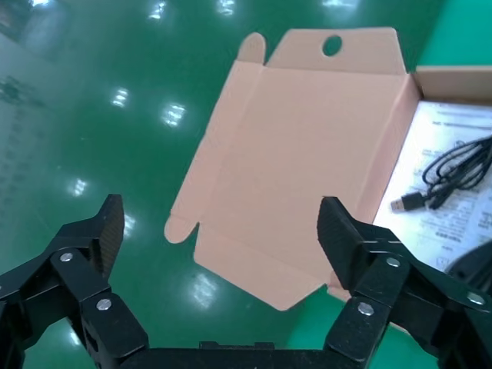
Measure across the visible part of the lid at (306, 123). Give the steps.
Physical span ≈ 35.3 cm
Endpoints: (244, 291), (341, 30)
Apparent span = sqrt((341 - 244)^2 + (291 - 30)^2) = 278 px
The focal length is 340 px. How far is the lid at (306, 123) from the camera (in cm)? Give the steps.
Depth = focal length * physical span / apparent span = 340 * 35.3 / 278 = 43.2 cm
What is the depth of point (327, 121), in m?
0.39
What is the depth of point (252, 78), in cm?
48.4
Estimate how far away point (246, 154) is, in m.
0.45
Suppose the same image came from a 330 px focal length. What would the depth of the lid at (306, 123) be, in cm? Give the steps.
Depth = focal length * physical span / apparent span = 330 * 35.3 / 278 = 41.9 cm
